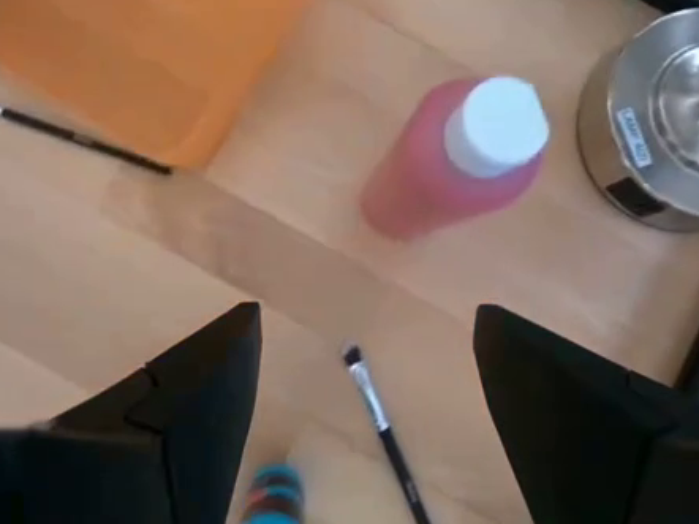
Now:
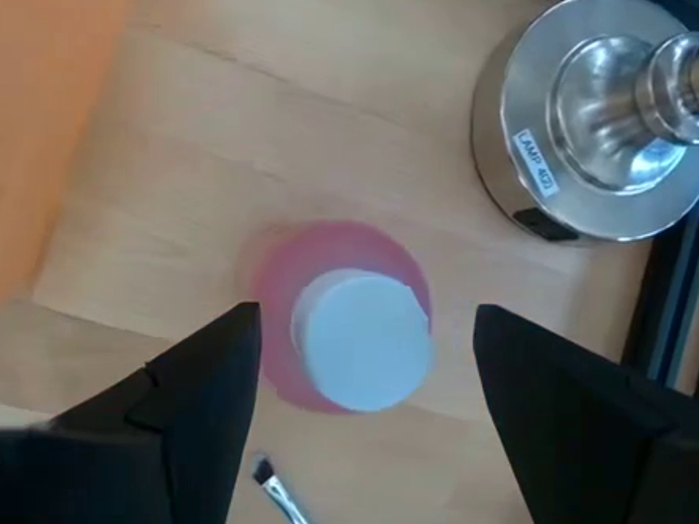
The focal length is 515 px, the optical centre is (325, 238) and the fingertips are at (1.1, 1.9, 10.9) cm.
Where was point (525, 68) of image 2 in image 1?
[632, 65]
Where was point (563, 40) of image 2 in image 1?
[668, 44]
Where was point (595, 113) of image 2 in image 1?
[695, 105]
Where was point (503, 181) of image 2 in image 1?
[603, 156]
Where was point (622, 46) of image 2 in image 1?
out of view
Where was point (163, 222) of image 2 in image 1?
[314, 139]
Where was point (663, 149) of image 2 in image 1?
out of view
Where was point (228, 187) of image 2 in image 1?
[369, 122]
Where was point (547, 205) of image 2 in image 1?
[640, 173]
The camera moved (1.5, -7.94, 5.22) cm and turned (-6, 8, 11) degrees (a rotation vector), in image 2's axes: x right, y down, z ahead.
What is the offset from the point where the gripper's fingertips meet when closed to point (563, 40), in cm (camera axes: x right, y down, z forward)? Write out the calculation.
Match in image 1: (668, 44)
Lens distortion: small
Without the rotation = (668, 44) rotated by (6, -8, -11) degrees = (541, -58)
Shift in y = -58 - 40 = -98 px
Pixels from centre = -58 - 238 = -296 px
Depth = (focal length * move down - pixels from centre * move ahead) / shift = (515 * (-7.94) - (-296) * 5.22) / (-98) = (-4089.1 - (-1545.12)) / (-98) = -2543.98 / (-98) = 26.0 cm
Right of the camera = (x - centre x) * depth / focal length = (563 - 325) * 26.0 / 515 = 12.0 cm
Down from the camera = (y - centre y) * depth / focal length = (40 - 238) * 26.0 / 515 = -10.0 cm
Offset = (right, down, depth) - fingertips = (12.0, -10.0, 26.0) - (1.1, 1.9, 10.9) = (10.9, -11.9, 15.1) cm
Would closing now pinch that exact spot? no
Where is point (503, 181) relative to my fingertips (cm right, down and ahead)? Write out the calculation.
Match in image 1: (603, 156)
Lens distortion: small
Without the rotation = (603, 156) rotated by (6, -8, -11) degrees = (498, 63)
Shift in y = 63 - 181 = -118 px
Pixels from centre = 63 - 238 = -175 px
Depth = (focal length * move down - pixels from centre * move ahead) / shift = (515 * (-7.94) - (-175) * 5.22) / (-118) = (-4089.1 - (-913.5)) / (-118) = -3175.6 / (-118) = 26.9 cm
Right of the camera = (x - centre x) * depth / focal length = (503 - 325) * 26.9 / 515 = 9.3 cm
Down from the camera = (y - centre y) * depth / focal length = (181 - 238) * 26.9 / 515 = -3.0 cm
Offset = (right, down, depth) - fingertips = (9.3, -3.0, 26.9) - (1.1, 1.9, 10.9) = (8.2, -4.9, 16.0) cm
Would closing now pinch that exact spot? no
